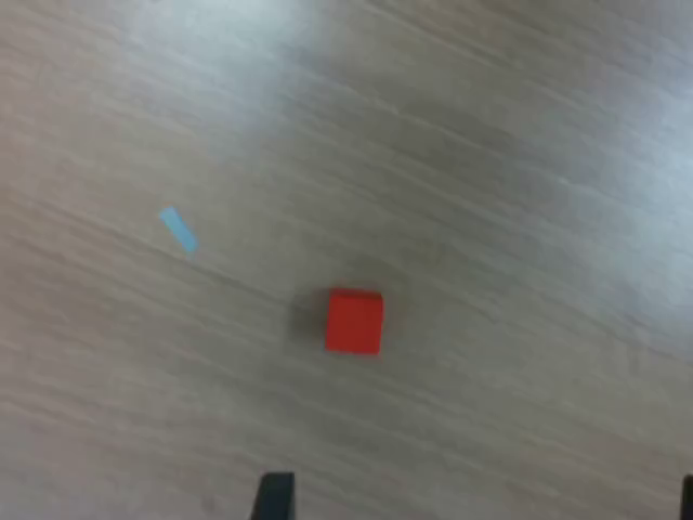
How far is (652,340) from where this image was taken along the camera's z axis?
0.331 meters

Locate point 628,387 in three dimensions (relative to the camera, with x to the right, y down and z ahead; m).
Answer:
(0.141, 0.063, 0.334)

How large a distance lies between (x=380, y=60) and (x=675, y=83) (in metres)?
0.139

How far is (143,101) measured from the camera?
0.309 metres

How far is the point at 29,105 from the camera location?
1.010 feet

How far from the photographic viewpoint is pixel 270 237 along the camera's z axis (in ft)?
1.046

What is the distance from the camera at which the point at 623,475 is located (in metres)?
0.340

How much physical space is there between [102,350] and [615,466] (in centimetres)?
26.3

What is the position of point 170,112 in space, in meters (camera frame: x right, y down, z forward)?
(-0.081, -0.070, 0.310)

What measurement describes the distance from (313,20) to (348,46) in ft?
0.064

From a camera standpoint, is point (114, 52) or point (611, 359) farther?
point (611, 359)

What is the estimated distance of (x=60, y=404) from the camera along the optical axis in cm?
32.7

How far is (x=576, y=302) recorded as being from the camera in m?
0.328

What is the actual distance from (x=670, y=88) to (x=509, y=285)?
119 mm

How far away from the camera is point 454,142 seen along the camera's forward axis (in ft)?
1.036

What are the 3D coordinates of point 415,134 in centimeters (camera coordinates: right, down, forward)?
(3.3, -6.0, 31.5)

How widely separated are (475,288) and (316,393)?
9.5cm

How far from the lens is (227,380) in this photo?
32.8 cm

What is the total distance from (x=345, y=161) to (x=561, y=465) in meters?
0.188

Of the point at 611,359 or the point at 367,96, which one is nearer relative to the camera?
the point at 367,96

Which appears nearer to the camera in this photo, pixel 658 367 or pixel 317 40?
pixel 317 40
